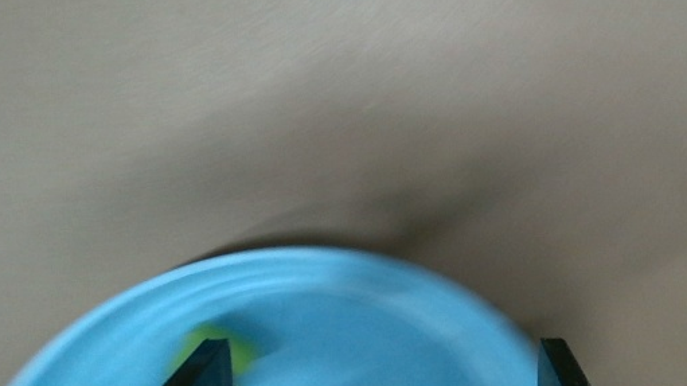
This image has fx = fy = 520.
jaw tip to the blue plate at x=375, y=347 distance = 3 centimeters
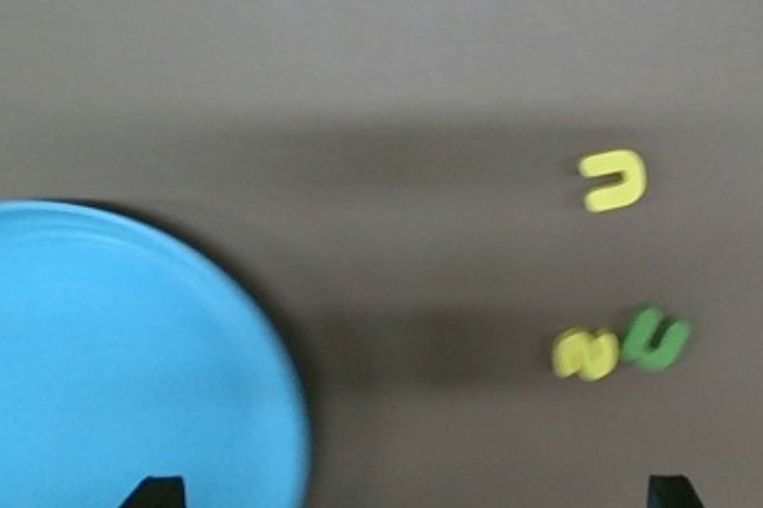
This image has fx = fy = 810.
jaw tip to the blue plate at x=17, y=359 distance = 25 centimeters
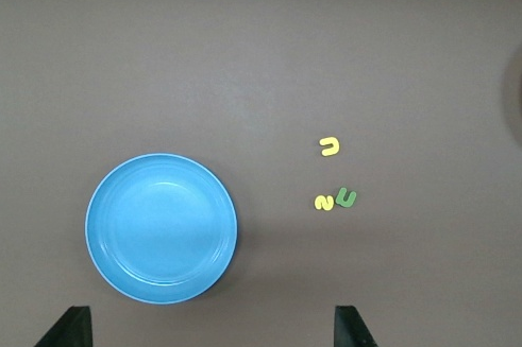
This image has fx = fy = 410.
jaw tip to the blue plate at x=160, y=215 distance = 40 centimeters
